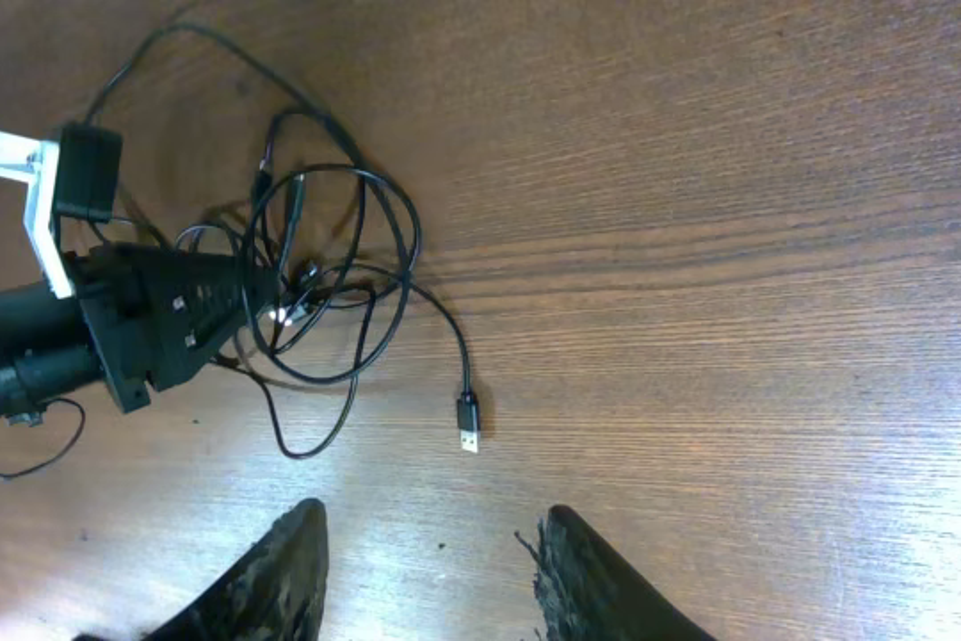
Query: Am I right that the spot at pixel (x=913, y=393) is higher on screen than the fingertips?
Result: Yes.
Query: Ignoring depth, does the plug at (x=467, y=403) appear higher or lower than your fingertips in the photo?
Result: Higher.
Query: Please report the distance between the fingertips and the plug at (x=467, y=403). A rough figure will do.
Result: 236 millimetres.
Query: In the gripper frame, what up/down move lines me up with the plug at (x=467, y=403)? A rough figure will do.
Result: Down by 110 millimetres.
